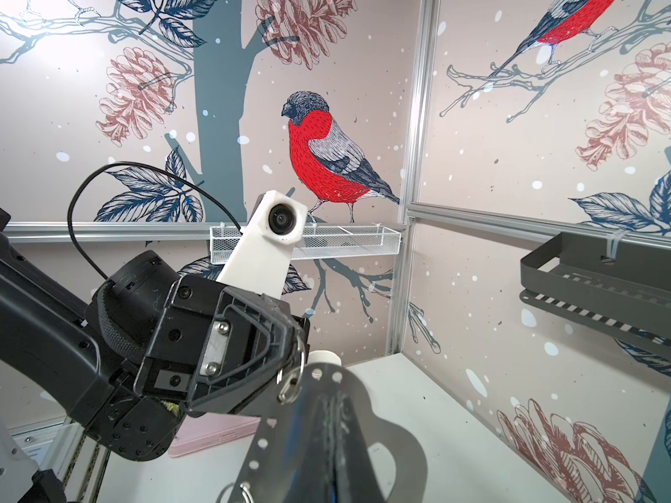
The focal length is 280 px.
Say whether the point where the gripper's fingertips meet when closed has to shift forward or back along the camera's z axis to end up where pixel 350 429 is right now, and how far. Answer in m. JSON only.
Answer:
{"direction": "back", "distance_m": 0.018}

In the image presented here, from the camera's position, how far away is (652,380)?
0.425 m

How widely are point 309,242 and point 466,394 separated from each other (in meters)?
0.526

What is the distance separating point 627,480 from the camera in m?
0.452

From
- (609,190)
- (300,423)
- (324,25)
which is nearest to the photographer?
(300,423)

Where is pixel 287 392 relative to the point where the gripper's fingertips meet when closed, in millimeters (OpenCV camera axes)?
(-18, 4, 20)

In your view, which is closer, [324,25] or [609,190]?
[609,190]

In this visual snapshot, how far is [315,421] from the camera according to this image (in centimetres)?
8.0

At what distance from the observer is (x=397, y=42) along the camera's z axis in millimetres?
724

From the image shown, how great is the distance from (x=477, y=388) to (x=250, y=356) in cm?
69.4

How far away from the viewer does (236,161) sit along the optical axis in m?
0.621

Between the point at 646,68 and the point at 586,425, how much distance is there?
54.2 cm

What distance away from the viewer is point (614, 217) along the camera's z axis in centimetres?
45.3

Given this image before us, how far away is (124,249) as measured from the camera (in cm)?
56.0

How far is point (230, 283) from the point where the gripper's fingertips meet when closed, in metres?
0.133

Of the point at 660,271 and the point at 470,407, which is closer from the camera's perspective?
the point at 660,271

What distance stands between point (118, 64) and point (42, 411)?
641 mm

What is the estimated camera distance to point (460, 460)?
0.540 m

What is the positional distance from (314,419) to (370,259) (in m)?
0.763

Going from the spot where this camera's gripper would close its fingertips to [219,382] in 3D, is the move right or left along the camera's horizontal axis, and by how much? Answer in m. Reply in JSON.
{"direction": "left", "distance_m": 0.057}

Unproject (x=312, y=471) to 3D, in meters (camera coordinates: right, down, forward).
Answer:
(-0.005, 0.046, 0.064)

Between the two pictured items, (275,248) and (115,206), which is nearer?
(275,248)

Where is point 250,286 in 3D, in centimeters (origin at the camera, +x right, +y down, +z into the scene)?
(-6.2, 2.4, 20.7)

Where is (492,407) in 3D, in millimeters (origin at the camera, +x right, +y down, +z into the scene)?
(357, 333, 650)

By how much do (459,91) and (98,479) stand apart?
40.26 inches

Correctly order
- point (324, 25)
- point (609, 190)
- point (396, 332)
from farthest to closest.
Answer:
1. point (396, 332)
2. point (324, 25)
3. point (609, 190)

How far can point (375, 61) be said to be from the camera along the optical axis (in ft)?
2.335
